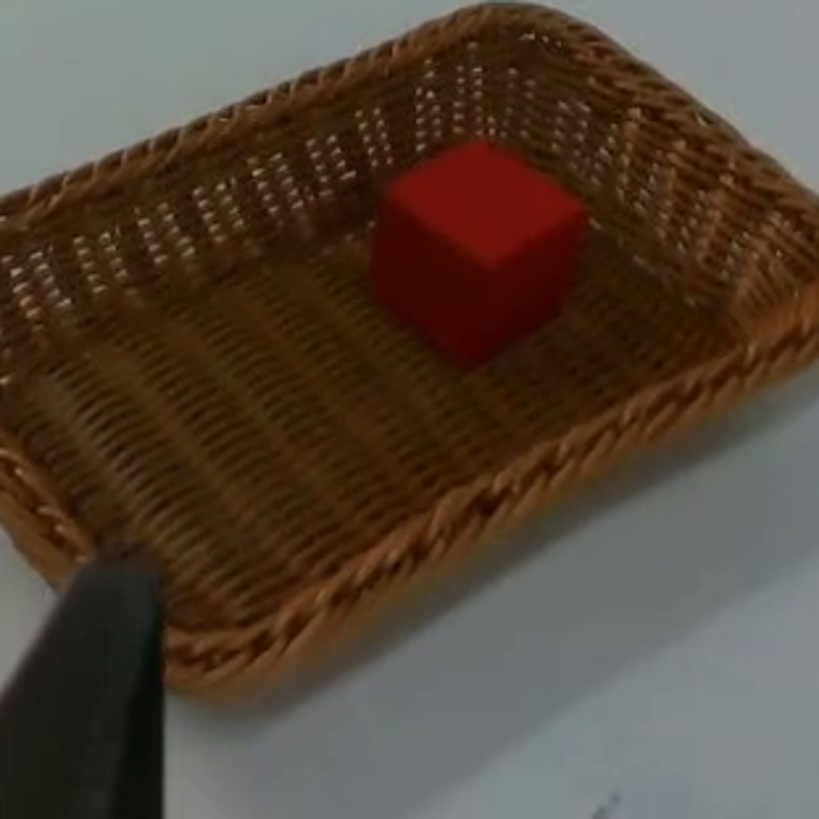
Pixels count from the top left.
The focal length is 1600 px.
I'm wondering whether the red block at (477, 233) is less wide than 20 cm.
yes
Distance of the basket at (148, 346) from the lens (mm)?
About 547 mm.
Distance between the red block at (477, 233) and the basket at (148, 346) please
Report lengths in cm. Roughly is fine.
Close to 12 cm.
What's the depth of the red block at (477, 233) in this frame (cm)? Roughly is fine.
Approximately 51 cm.
